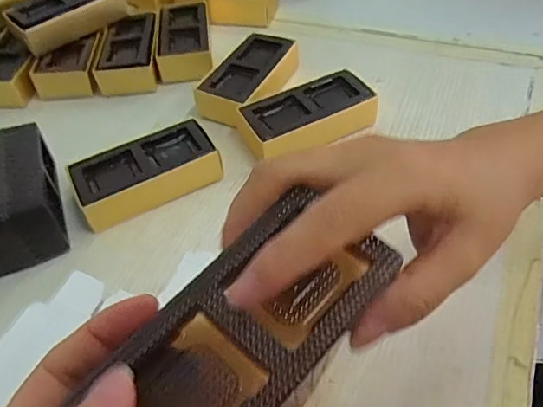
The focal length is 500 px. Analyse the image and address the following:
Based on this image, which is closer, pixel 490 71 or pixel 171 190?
pixel 171 190

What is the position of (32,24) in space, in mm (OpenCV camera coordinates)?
(-238, -178, 501)

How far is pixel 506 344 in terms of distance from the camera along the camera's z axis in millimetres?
310

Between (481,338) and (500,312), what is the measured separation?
2.5cm

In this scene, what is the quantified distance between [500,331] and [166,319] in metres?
0.239

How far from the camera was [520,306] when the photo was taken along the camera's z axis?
326 millimetres

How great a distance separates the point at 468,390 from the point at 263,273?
0.199 m

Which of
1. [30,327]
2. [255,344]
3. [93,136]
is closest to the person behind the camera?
[255,344]

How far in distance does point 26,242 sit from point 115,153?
9.8 cm

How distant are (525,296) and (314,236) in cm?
23.7

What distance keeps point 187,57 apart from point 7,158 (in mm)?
208

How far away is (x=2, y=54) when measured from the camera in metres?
0.529

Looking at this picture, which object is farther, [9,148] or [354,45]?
[354,45]

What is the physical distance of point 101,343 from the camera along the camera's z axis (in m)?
0.161

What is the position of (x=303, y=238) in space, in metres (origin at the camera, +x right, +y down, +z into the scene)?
(0.010, 0.011, 0.158)

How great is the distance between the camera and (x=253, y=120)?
0.430 metres

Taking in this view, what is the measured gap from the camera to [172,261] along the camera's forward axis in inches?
14.92

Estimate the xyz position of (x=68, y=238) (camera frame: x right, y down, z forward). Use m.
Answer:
(-0.156, 0.027, 0.387)

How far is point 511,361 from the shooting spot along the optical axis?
0.302m

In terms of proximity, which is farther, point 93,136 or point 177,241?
point 93,136

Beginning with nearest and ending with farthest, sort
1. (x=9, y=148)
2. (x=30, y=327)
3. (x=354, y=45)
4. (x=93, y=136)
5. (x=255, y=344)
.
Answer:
(x=255, y=344) < (x=30, y=327) < (x=9, y=148) < (x=93, y=136) < (x=354, y=45)

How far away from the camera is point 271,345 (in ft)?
0.506

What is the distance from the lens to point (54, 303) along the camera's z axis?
12.55 inches
